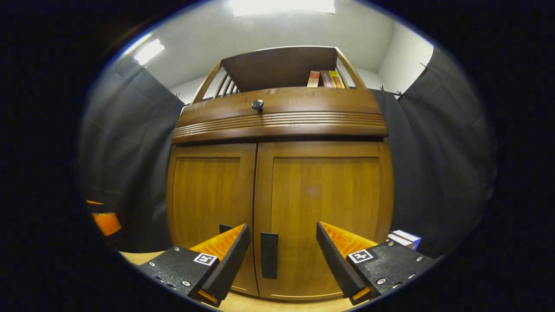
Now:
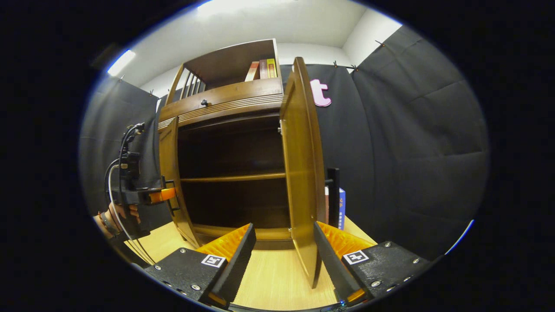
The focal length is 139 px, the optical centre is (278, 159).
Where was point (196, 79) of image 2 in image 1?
[233, 84]
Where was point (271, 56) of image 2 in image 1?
[332, 68]
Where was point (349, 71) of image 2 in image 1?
[396, 98]
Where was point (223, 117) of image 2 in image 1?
[294, 135]
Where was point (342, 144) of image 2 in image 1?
[396, 181]
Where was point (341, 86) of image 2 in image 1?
[392, 113]
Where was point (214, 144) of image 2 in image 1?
hidden
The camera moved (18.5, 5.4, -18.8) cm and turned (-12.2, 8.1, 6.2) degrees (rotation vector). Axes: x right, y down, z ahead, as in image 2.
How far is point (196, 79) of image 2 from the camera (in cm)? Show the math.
Same point in image 1: (233, 84)
Lens distortion: too large to triangulate
Depth by eye ≈ 74.1 cm
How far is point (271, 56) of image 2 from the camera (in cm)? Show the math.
Same point in image 1: (332, 68)
Lens distortion: too large to triangulate
Depth by eye ≈ 63.7 cm
